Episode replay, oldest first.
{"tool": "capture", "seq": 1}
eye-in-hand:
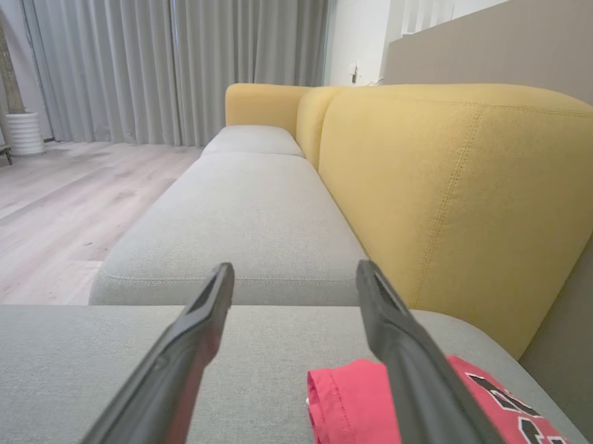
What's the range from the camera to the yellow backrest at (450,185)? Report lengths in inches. approximately 18.4 inches
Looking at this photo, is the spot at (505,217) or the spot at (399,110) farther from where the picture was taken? the spot at (399,110)
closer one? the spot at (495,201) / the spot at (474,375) the spot at (474,375)
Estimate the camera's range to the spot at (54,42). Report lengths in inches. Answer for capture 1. approximately 120.3 inches
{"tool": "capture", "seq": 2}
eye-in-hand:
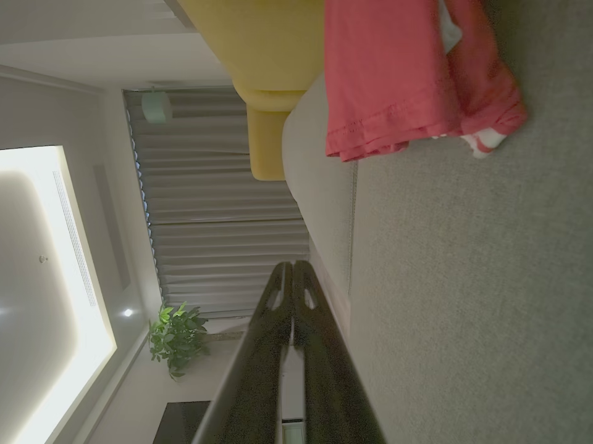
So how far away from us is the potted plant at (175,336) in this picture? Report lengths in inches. approximately 127.1 inches
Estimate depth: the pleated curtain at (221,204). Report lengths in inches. approximately 150.2 inches
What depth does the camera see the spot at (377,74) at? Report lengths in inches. approximately 7.2 inches
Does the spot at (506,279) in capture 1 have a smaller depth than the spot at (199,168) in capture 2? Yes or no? yes
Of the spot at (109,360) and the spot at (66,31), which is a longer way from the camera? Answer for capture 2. the spot at (109,360)
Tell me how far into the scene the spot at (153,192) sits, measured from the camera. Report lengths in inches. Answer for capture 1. approximately 77.4 inches
